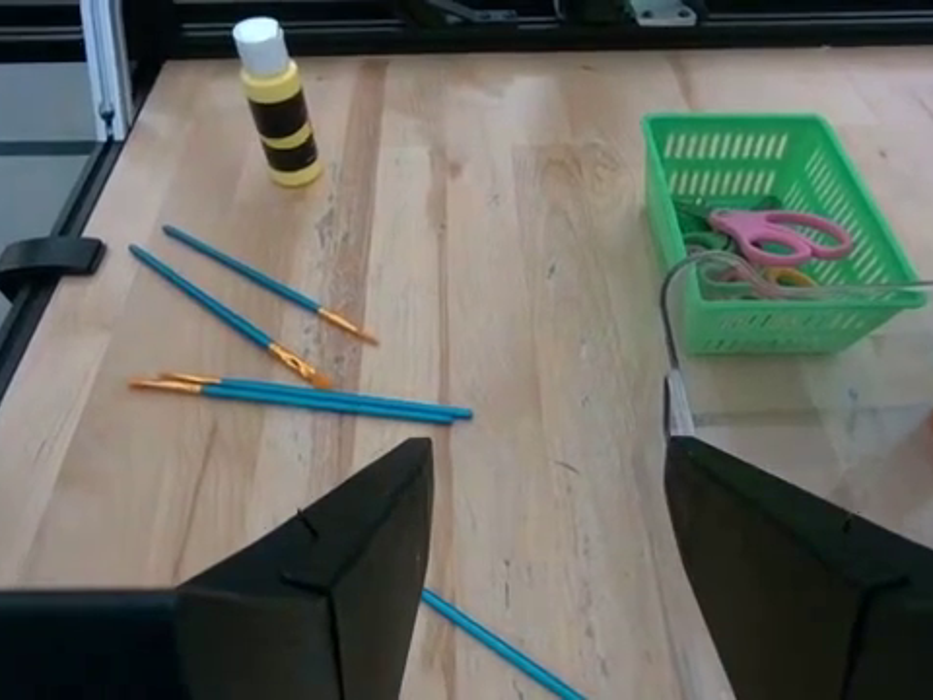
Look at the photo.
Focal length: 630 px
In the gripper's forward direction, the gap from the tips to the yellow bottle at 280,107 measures 31.1 centimeters.
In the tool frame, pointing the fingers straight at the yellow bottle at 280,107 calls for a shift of 13.6 centimeters left and 6.1 centimeters up.
